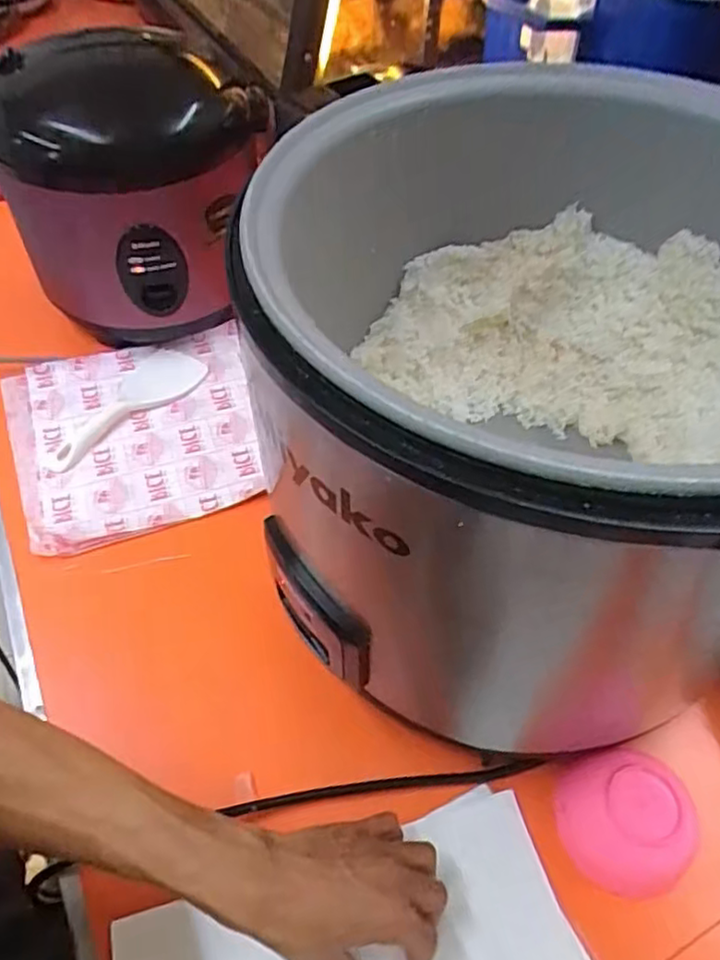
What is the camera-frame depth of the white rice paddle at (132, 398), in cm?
68.9
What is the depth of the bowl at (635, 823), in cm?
43.4
